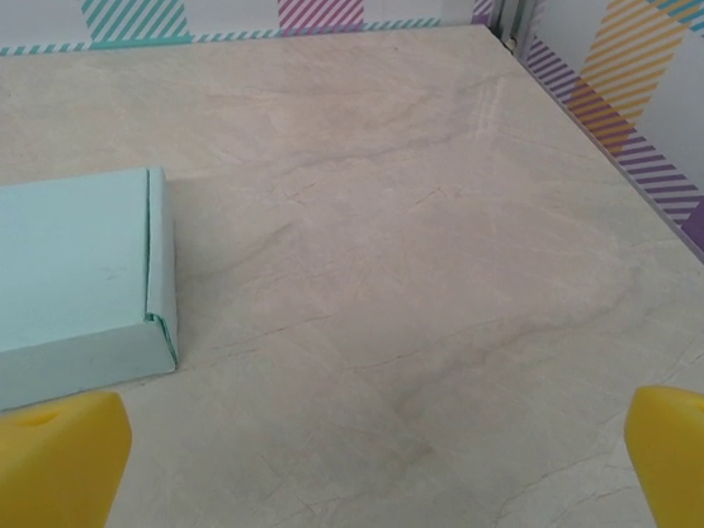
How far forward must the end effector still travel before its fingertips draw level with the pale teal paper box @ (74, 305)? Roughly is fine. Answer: ~10 centimetres
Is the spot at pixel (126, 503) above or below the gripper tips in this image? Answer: below
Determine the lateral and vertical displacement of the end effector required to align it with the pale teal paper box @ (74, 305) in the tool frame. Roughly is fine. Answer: left by 12 centimetres / down by 5 centimetres
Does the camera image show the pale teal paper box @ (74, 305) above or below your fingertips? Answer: above
